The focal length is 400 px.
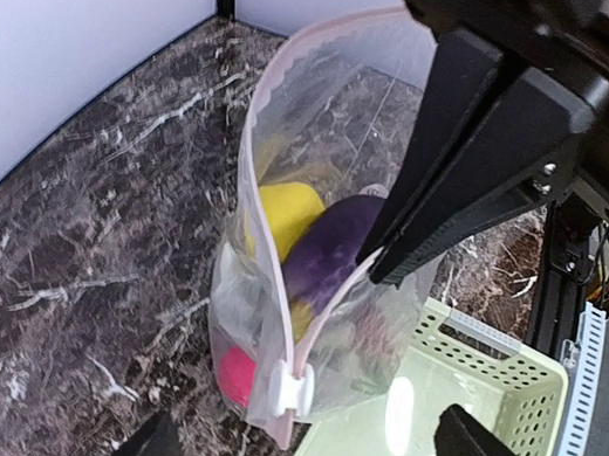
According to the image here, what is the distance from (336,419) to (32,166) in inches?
20.37

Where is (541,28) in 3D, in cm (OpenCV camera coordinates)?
(6.1, -5.1, 8.2)

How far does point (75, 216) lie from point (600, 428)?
703 mm

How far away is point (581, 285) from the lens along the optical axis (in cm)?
46.4

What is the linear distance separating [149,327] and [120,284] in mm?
63

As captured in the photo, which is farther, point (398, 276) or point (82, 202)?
point (82, 202)

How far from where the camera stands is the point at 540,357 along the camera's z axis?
0.32 meters

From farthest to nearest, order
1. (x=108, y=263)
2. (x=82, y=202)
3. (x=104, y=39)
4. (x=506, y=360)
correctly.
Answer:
(x=104, y=39), (x=82, y=202), (x=108, y=263), (x=506, y=360)

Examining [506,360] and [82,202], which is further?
[82,202]

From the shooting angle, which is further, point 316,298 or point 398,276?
point 316,298

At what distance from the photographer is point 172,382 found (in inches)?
14.13

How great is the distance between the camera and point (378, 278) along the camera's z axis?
0.405ft

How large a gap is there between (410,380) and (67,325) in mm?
366

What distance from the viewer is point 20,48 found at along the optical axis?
0.42 m

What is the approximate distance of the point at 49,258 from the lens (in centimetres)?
41.2

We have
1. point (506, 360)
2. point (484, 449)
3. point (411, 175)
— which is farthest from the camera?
point (506, 360)

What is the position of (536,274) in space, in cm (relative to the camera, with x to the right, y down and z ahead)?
(30.7, 6.2, 46.9)

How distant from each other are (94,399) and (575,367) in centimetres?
54.3

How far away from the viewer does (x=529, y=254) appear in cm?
48.5

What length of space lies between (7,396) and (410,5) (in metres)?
0.47

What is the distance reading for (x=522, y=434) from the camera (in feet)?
1.04

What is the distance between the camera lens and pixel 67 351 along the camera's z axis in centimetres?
35.8

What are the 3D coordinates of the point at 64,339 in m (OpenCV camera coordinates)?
(-0.254, 0.120, 0.365)
